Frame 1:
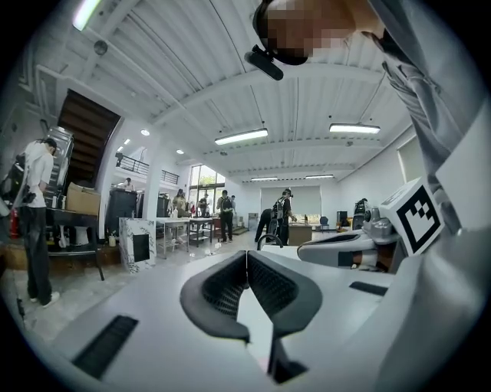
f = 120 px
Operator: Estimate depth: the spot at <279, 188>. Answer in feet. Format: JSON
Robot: {"estimate_ft": 16.8}
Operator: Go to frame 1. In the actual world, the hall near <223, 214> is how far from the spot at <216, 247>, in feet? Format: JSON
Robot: {"estimate_ft": 3.6}
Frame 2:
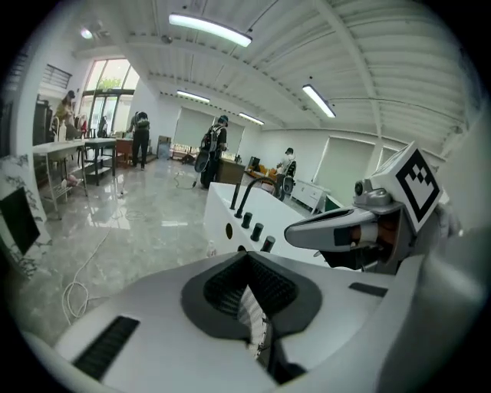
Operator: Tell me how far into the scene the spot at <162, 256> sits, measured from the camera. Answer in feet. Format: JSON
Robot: {"estimate_ft": 2.7}
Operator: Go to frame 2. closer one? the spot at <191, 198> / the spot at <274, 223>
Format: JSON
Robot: {"estimate": "spot at <274, 223>"}
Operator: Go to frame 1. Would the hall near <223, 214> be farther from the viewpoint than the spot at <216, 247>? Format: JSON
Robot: {"estimate": true}
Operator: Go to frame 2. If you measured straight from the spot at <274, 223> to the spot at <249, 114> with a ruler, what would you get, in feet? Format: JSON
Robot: {"estimate_ft": 16.1}
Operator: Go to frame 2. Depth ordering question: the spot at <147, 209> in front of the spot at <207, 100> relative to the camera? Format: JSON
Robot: {"estimate": true}
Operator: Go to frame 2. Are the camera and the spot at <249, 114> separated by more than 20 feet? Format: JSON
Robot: {"estimate": false}
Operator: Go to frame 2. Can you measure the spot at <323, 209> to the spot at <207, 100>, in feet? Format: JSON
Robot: {"estimate_ft": 17.3}
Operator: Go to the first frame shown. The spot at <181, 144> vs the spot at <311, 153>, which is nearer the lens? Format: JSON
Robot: {"estimate": "spot at <181, 144>"}
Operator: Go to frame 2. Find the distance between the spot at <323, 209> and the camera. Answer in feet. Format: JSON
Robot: {"estimate_ft": 10.6}
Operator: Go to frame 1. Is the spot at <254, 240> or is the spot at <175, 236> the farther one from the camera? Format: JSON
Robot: {"estimate": "spot at <254, 240>"}
